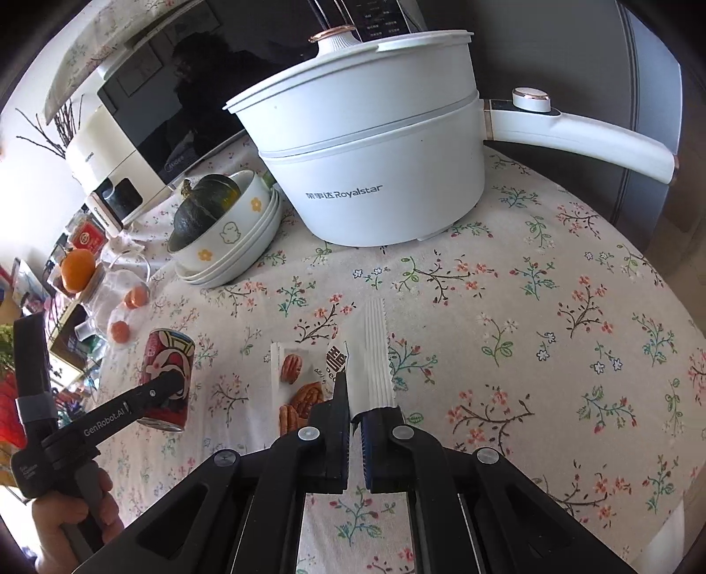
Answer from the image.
In this image, the depth of pixel column 302, row 258 is roughly 27.7 cm.
Of pixel column 381, row 375 and pixel column 238, row 416, the camera is farther from pixel column 238, row 416.
The estimated depth of pixel column 154, row 386 from the camera is 16.1 cm.
The range offset of pixel column 231, row 107 beyond pixel column 348, row 107 is 2.2 cm.
The distance between the lens and pixel column 193, row 406 is 23.1 cm.
The actual distance between pixel column 302, row 258 and pixel column 381, row 375 is close to 19.8 cm.
